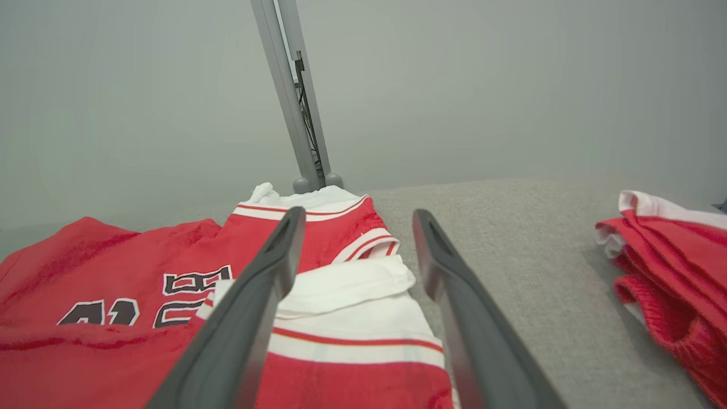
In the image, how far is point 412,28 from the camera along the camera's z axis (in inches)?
19.16

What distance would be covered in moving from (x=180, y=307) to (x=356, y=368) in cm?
15.0

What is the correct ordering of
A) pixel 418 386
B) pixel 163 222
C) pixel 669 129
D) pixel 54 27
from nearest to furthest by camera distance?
pixel 418 386 < pixel 163 222 < pixel 54 27 < pixel 669 129

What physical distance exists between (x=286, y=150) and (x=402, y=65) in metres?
0.30

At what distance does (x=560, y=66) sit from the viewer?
502mm

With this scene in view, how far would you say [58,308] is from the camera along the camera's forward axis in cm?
22.0

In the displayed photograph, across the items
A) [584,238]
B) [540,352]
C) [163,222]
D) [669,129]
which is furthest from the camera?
[669,129]

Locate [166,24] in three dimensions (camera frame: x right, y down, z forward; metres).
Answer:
(-0.342, -0.311, 0.476)

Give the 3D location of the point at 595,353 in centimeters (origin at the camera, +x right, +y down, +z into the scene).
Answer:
(13.3, 8.6, 15.1)

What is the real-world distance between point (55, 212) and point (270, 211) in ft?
2.76

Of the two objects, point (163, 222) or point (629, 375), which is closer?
point (629, 375)

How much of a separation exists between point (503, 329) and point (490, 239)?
0.635 feet

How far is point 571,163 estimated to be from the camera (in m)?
0.60

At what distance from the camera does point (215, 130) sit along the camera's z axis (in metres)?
0.59

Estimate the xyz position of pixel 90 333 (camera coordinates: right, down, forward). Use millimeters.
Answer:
(-196, 96, 192)

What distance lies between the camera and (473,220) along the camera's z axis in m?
0.26

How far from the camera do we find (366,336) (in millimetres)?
160

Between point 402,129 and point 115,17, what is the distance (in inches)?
22.01

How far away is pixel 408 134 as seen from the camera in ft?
1.93

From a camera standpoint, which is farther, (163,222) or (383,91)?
(383,91)

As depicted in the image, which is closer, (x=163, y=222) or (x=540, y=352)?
(x=540, y=352)

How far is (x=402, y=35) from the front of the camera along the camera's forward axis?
494 mm

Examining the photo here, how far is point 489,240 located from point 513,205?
0.07 metres
